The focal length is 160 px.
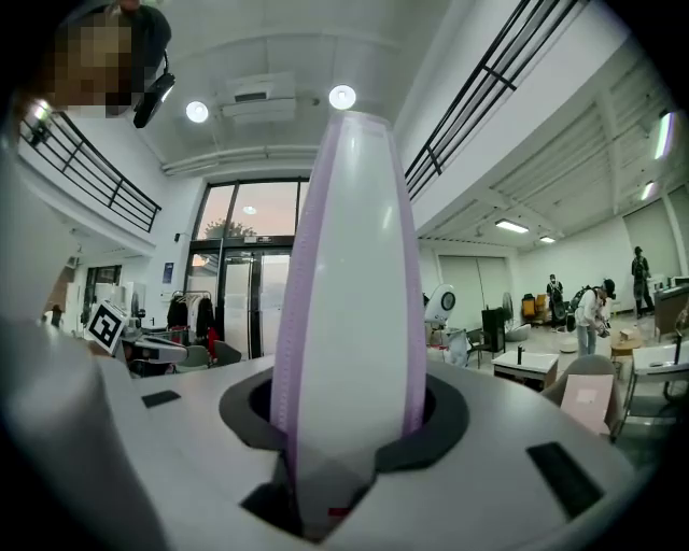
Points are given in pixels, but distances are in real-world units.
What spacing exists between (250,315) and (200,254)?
2012 mm

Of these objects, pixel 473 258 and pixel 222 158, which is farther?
pixel 473 258

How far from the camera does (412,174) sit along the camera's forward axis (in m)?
2.83

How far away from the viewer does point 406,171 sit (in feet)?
9.76

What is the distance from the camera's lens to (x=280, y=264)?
3414mm

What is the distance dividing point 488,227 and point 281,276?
15.709ft

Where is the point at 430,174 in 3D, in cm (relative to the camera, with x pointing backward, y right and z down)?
(-232.3, 145.1, -161.4)

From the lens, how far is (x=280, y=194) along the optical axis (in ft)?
12.63

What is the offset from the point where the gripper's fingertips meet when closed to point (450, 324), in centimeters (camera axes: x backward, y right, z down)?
(-336.9, 262.7, 127.5)

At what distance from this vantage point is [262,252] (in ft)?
11.17

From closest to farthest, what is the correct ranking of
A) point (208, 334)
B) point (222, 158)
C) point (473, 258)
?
point (208, 334) < point (222, 158) < point (473, 258)

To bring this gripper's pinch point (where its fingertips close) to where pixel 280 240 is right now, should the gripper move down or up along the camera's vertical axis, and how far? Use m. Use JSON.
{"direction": "up", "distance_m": 0.723}

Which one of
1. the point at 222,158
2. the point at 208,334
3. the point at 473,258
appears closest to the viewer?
the point at 208,334

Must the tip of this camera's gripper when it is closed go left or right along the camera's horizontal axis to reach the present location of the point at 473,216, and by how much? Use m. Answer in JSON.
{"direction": "right", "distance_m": 2.477}

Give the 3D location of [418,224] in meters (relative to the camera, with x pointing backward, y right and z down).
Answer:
(-2.563, 1.259, -0.783)

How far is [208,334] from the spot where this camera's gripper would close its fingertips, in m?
3.65

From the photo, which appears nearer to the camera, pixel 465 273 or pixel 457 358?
pixel 457 358

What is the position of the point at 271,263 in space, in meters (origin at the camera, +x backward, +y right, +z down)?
(-3.390, -1.579, -0.163)

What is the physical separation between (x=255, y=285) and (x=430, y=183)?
391.6 centimetres

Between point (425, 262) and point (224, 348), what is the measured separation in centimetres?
413.1

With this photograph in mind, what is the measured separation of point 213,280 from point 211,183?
2961 mm

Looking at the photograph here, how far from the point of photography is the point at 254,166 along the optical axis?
11.688 ft

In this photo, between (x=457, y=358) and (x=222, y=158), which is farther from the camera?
(x=222, y=158)

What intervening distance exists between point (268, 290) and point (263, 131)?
4.11 meters

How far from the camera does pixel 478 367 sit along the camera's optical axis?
242.4 centimetres

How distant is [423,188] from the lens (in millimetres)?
2610

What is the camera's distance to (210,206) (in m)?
3.52
